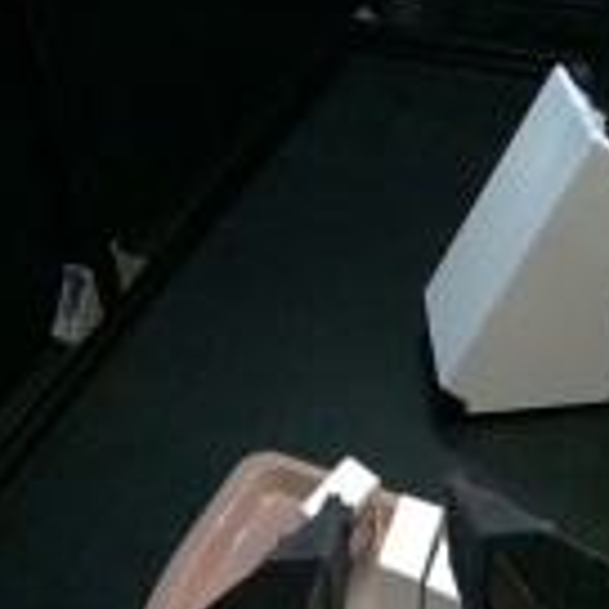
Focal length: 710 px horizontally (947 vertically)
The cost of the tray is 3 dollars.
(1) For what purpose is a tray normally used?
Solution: A tray is normally used for holding or carrying items.
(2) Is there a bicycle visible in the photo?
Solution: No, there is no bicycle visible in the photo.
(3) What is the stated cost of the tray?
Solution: 3 dollars
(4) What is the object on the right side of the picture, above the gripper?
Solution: It is a white, box-like object with angled edges.
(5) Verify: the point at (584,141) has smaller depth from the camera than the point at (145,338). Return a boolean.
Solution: True
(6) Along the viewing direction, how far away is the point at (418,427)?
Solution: Measured from the camera, the point at (418,427) is 16.5 in away.
